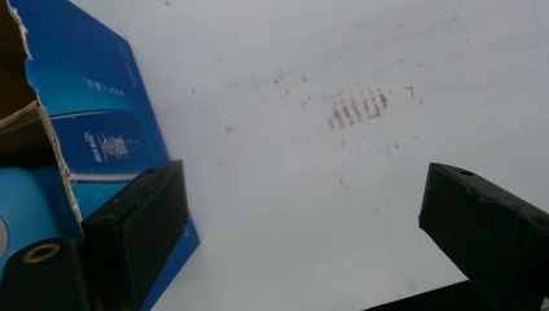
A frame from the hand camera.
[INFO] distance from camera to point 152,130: 30.3 cm
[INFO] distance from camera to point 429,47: 31.8 cm
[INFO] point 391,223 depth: 33.4 cm
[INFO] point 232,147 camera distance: 32.6 cm
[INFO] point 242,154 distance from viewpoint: 32.6 cm
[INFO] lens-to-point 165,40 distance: 31.5 cm
